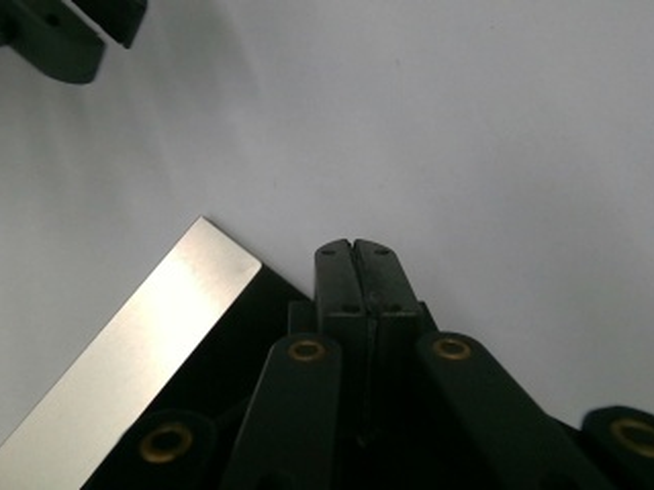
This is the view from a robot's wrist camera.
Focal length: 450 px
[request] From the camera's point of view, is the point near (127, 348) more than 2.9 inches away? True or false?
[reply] true
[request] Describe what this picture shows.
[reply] A black robot gripper with its fingers together is seen over a plain pale surface, next to a flat silver and black object, with another dark part poking in at a corner.
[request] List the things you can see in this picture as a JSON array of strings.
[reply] ["black gripper with brass-coloured rings", "flat object with a shiny silver strip and a black part", "black object in the corner", "plain pale grey surface"]
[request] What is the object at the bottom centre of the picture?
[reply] It is a black gripper with its two fingers closed together.
